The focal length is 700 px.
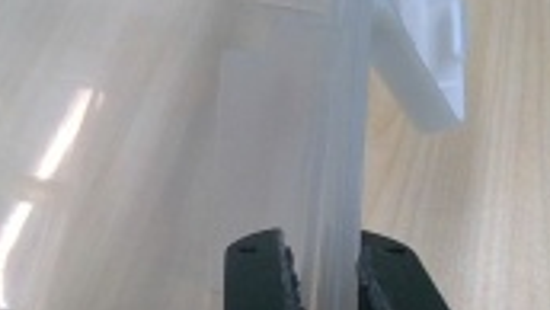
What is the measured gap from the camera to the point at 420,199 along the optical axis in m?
0.228

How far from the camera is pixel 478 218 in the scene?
227 mm

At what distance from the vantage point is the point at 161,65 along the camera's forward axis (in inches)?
9.77

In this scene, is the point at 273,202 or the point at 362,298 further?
the point at 273,202

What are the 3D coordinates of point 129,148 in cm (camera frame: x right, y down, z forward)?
(-4.7, -0.2, 22.5)

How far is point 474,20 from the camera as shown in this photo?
28.4 cm

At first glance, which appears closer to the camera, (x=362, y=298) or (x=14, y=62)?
(x=362, y=298)

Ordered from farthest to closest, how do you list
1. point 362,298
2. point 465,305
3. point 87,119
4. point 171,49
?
point 171,49 → point 87,119 → point 465,305 → point 362,298

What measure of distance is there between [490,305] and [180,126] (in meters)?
0.114

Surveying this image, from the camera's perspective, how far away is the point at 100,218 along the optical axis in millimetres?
208

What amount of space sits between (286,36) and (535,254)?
11.7 centimetres

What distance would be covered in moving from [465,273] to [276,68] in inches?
3.83

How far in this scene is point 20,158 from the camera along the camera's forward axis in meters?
0.218

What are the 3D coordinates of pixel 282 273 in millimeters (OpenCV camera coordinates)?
(1, 16, 92)

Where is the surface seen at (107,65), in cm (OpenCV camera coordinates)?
(-5.8, -3.1, 24.5)

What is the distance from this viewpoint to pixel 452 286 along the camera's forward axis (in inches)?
8.27

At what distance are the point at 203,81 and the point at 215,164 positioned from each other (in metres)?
0.036

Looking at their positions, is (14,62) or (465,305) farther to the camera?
(14,62)

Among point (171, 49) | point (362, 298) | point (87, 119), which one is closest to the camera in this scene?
point (362, 298)

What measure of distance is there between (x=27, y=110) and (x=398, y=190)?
0.125 m

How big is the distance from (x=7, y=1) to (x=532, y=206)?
19.8cm

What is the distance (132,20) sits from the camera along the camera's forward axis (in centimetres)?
26.0

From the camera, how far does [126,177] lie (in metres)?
0.218
